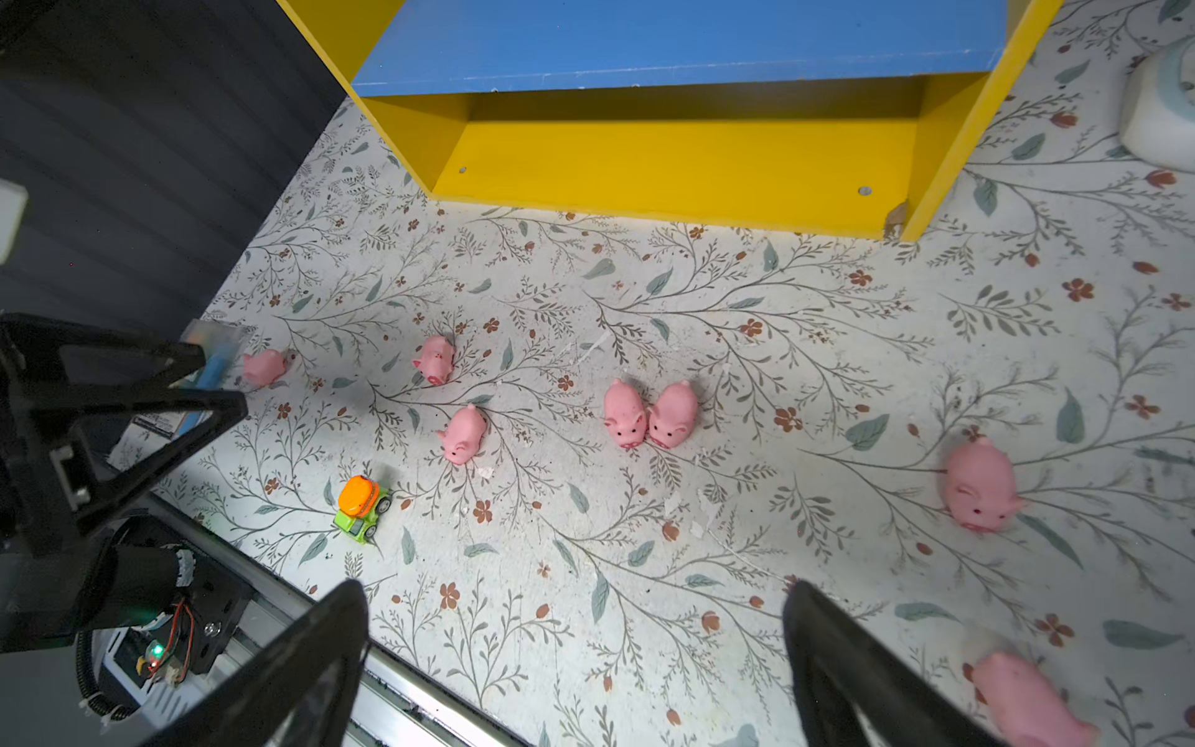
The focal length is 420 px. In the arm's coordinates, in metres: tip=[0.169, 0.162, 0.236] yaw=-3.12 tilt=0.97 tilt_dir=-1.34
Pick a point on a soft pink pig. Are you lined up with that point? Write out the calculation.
Soft pink pig: at (674, 411)
Going straight down, the gripper lands at: (670, 595)
Error right in the image ≈ 0.017 m
Error up in the image ≈ 0.114 m
Image right, in the arm's axes = (cos(yaw), sin(yaw)) = (cos(-3.12), sin(-3.12)) = (-1.000, -0.022)
Image up, in the arm's axes = (-sin(yaw), cos(yaw)) = (0.022, -1.000)
Move = error right · image right + error up · image up = 0.017 · (-1.000, -0.022) + 0.114 · (0.022, -1.000) = (-0.014, -0.114) m
Goal = tip + move = (0.169, 0.162) + (-0.014, -0.114) = (0.155, 0.048) m
Length of the move = √((-0.014)² + (-0.114)²) = 0.115 m
Lined up (within 0.02 m)? 0.115 ≥ 0.02, so no
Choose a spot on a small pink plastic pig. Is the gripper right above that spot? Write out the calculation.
Small pink plastic pig: at (981, 483)
Going straight down, the gripper lands at: (670, 595)
Error right in the image ≈ 0.185 m
Error up in the image ≈ 0.052 m
Image right, in the arm's axes = (cos(yaw), sin(yaw)) = (cos(-3.12), sin(-3.12)) = (-1.000, -0.022)
Image up, in the arm's axes = (-sin(yaw), cos(yaw)) = (0.022, -1.000)
Move = error right · image right + error up · image up = 0.185 · (-1.000, -0.022) + 0.052 · (0.022, -1.000) = (-0.184, -0.056) m
Goal = tip + move = (0.169, 0.162) + (-0.184, -0.056) = (-0.015, 0.106) m
Length of the move = √((-0.184)² + (-0.056)²) = 0.192 m
Lined up (within 0.02 m)? 0.192 ≥ 0.02, so no
